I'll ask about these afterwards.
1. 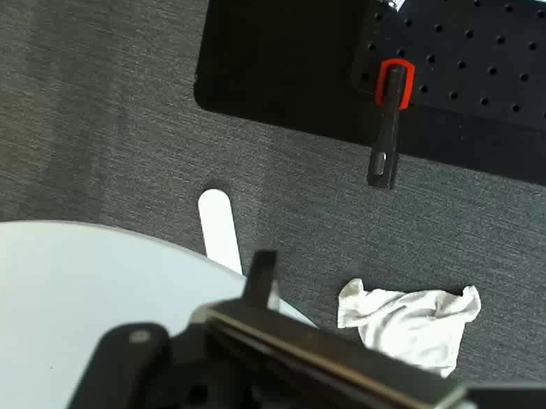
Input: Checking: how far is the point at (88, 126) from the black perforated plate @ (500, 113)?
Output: approximately 123.4 cm
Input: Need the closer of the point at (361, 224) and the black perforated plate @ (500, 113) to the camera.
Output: the black perforated plate @ (500, 113)
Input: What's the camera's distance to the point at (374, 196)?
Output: approximately 124.2 cm
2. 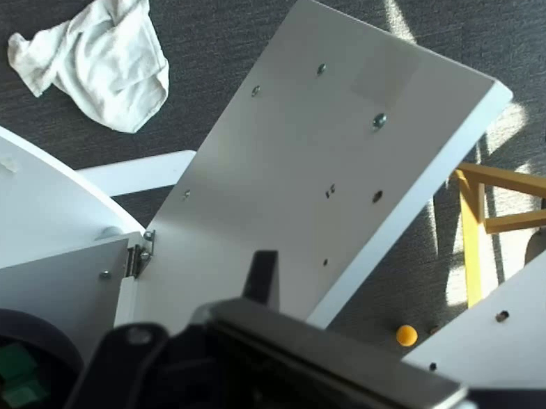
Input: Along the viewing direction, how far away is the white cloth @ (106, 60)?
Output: approximately 117.0 cm
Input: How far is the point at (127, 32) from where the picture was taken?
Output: approximately 114.9 cm
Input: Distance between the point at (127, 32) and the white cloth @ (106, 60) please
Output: approximately 8.1 cm
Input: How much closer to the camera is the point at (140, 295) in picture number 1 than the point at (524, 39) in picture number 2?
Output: 74.6 cm
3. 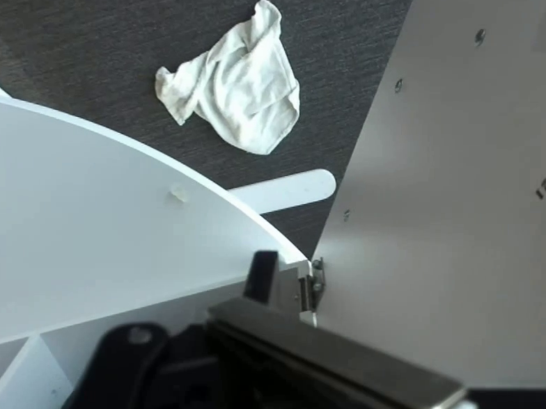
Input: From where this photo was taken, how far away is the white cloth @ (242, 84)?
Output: approximately 118.0 cm
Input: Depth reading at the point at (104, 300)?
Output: approximately 54.3 cm
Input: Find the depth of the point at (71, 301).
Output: approximately 54.6 cm
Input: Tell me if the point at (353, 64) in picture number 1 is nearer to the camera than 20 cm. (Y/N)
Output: N
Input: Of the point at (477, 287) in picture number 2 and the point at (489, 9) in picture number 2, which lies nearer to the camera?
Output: the point at (489, 9) in picture number 2
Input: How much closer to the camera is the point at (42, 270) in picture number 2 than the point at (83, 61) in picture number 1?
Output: 94.0 cm
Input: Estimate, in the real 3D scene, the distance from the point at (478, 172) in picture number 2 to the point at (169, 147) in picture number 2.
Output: approximately 79.3 cm
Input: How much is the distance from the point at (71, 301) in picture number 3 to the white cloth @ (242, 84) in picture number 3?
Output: approximately 75.0 cm
